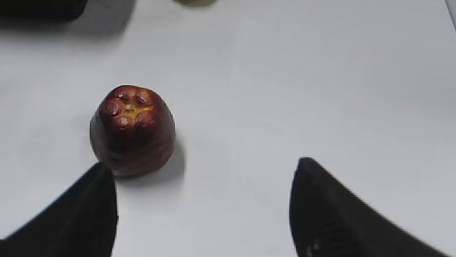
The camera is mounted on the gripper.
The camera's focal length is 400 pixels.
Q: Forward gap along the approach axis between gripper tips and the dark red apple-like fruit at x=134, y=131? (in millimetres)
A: 188 millimetres.
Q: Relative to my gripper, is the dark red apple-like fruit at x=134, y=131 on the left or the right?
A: Left.
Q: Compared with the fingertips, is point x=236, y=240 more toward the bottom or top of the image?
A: Bottom.
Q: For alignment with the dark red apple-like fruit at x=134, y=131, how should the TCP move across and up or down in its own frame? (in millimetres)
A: Left by 55 millimetres, down by 76 millimetres.
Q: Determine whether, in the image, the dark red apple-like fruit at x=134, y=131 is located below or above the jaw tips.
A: Above.
